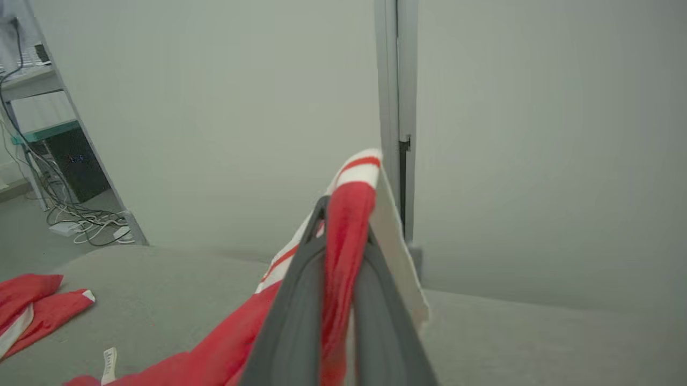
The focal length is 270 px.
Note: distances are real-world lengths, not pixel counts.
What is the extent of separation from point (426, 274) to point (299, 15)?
634mm

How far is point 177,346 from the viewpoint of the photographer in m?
0.298

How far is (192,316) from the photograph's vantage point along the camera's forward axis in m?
0.339

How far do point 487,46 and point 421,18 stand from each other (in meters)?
0.114

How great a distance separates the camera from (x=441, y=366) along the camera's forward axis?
255mm

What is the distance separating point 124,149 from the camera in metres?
0.826

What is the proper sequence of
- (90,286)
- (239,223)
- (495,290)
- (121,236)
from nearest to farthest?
1. (90,286)
2. (495,290)
3. (239,223)
4. (121,236)

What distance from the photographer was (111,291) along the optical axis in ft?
1.314

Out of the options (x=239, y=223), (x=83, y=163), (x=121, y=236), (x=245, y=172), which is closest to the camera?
(x=245, y=172)

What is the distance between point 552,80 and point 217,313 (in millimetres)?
597

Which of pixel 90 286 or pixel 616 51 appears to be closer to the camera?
pixel 616 51

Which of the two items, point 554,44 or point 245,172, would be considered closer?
point 554,44

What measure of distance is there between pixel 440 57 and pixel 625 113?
11.62 inches

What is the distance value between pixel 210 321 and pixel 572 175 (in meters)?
0.612

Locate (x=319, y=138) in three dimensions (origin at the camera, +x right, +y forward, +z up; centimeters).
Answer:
(-5.2, 57.8, 11.2)

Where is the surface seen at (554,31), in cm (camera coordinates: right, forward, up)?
(31.1, 37.1, 23.1)

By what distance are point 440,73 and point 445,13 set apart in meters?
0.089

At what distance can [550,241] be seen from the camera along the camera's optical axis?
1.671ft

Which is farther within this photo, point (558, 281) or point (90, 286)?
point (558, 281)

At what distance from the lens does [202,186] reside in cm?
77.7

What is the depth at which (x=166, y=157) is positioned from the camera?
30.48 inches

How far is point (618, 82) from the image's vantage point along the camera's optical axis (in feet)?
1.210

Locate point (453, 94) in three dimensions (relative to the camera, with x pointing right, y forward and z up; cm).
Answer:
(19.4, 45.4, 16.5)
